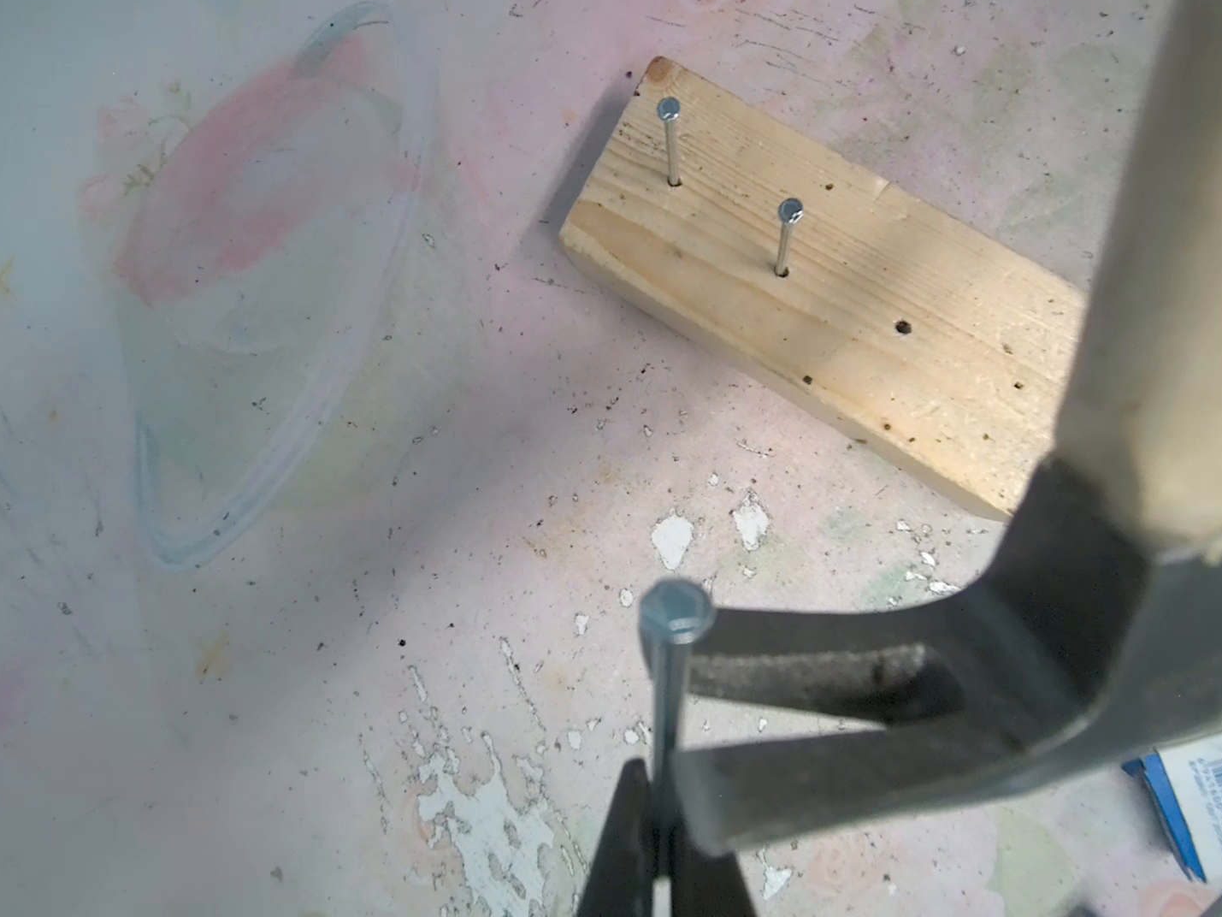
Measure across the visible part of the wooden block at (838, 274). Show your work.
Physical span ≈ 8.2 cm
Edge pixels: (775, 387), (889, 184)
Span in the image = √((889 - 775)² + (387 - 184)²) = 233 px
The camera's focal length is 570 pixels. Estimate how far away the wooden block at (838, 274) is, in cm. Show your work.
Distance from the camera = focal length · physical span / span in the image = 570 · 8.2 / 233 = 20.1 cm
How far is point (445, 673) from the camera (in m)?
0.26
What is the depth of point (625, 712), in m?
0.25
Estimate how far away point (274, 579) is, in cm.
27.5
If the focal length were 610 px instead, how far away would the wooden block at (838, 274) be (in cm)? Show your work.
Distance from the camera = focal length · physical span / span in the image = 610 · 8.2 / 233 = 21.5 cm
